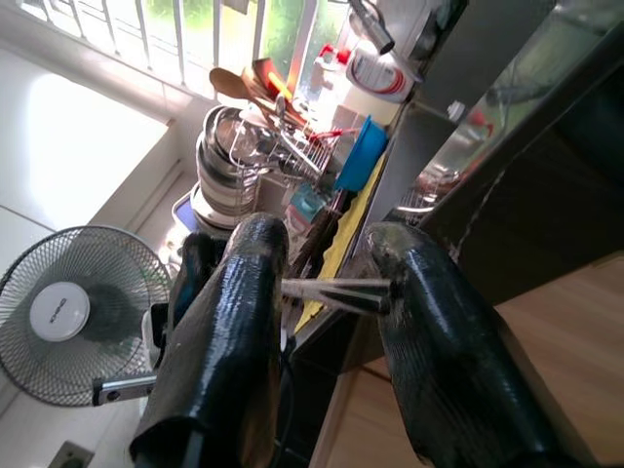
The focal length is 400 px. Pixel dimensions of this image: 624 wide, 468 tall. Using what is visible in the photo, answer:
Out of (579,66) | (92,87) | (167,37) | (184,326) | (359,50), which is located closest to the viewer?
(184,326)

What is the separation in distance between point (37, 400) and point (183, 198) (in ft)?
2.358

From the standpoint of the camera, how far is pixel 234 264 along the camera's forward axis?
0.233ft

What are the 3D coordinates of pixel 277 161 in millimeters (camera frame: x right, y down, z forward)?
(-79, -143, 869)

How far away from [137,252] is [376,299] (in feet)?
2.768

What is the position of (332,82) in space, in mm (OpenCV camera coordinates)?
(41, -301, 828)

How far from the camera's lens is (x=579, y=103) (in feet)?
0.567

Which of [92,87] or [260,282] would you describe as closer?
[260,282]

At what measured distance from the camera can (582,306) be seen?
333 mm

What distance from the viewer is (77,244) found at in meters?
0.803

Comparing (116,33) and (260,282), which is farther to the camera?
(116,33)

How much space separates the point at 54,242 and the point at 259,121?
0.495 metres

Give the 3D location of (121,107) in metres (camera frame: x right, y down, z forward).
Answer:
(-0.593, -0.367, 1.219)

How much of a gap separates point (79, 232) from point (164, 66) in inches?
21.93

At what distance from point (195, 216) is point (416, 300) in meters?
1.290

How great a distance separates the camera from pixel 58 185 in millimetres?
1065

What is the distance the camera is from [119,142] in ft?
3.841

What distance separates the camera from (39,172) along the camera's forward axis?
106.7 cm

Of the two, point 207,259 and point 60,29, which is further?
point 60,29

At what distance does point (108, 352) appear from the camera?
793mm

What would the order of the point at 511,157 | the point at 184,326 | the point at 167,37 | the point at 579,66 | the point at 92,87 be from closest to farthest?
the point at 184,326
the point at 579,66
the point at 511,157
the point at 167,37
the point at 92,87

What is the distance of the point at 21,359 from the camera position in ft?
2.475

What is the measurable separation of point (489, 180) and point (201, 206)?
43.32 inches
